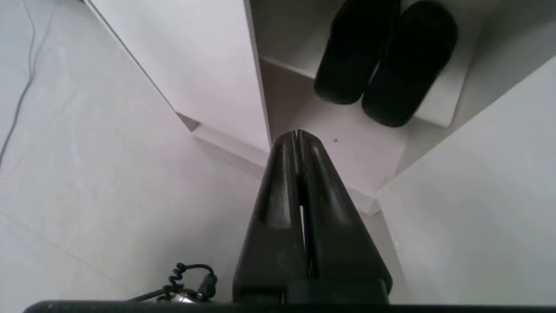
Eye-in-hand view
From this vantage point, how far off is the black slippers seen at (389, 54)? Use a full sentence. Seen from the camera, the black slippers seen at (389, 54) lies at a depth of 17.2 inches.
Report the depth value at the surface at (30, 183). Use a full sentence. Looking through the camera, the surface at (30, 183) is about 36.1 inches away.
Of the surface at (210, 200) and the surface at (30, 86), which sits deeper in the scene? Use a full sentence. Comparing how far the surface at (210, 200) and the surface at (30, 86) are from the camera, the farther is the surface at (30, 86).
